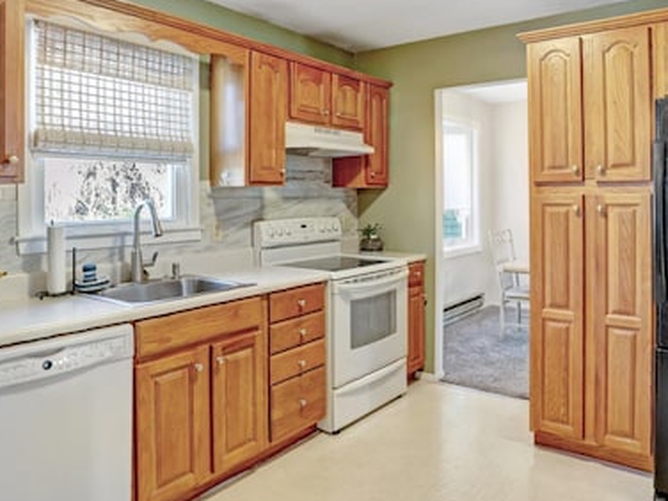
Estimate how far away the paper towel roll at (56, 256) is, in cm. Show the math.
Edges: (56, 224), (56, 295)
True size ~ 31.6 cm
Apparent size = 295 - 224 = 71 px
Focal length ~ 530 px
Depth = focal length * true size / apparent size = 530 * 31.6 / 71 = 235.9 cm
